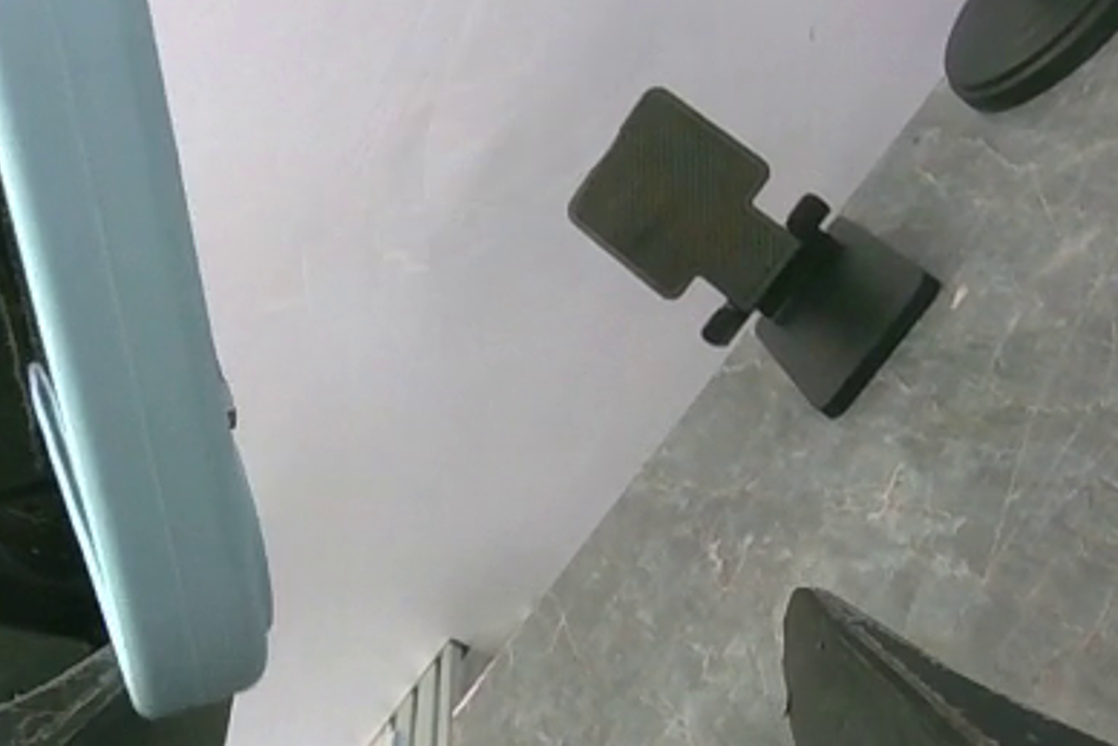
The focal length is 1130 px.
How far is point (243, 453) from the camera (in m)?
0.699
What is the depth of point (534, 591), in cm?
74.8
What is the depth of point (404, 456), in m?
0.704
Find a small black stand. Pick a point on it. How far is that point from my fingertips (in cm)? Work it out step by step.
Where the fingertips would meet: at (513, 612), depth ≈ 14.9 cm
Small black stand: at (669, 200), depth ≈ 46.8 cm
Ahead = object depth − fingertip depth = 46.8 − 14.9 = 31.9 cm
Right of the fingertips ≈ 6.1 cm
Down from the fingertips ≈ -12.6 cm
Straight-line distance = √(ahead² + right² + down²) = √(31.9² + 6.1² + (-12.6)²) = 34.8 cm
